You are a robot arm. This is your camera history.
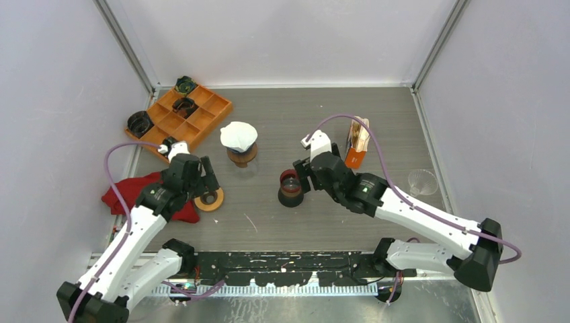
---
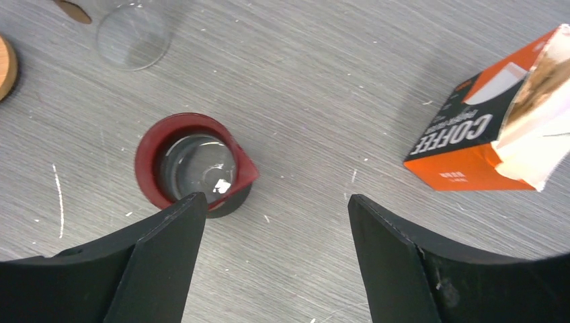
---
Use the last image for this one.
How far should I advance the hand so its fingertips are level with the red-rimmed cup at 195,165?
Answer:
5.1 inches.
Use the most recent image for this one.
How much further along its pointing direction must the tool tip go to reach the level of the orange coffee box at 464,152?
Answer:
3.5 inches.
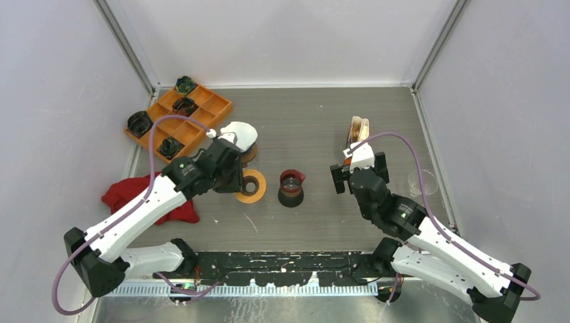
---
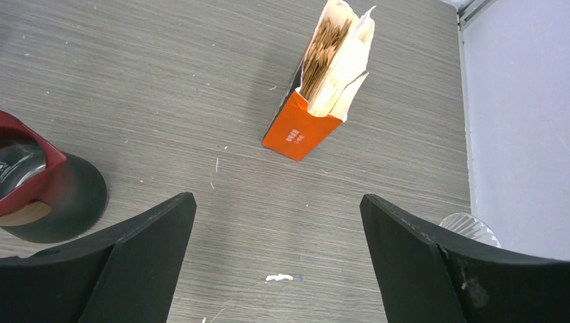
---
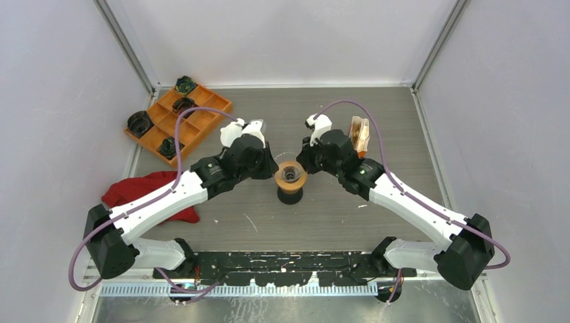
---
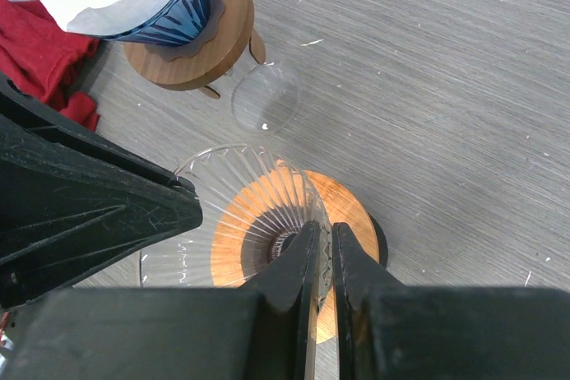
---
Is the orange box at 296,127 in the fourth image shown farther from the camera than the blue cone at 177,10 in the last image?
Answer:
Yes.
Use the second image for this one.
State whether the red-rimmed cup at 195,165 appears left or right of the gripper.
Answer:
Left.
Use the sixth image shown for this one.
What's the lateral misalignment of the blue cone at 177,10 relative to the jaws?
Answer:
Left 3.4 inches.
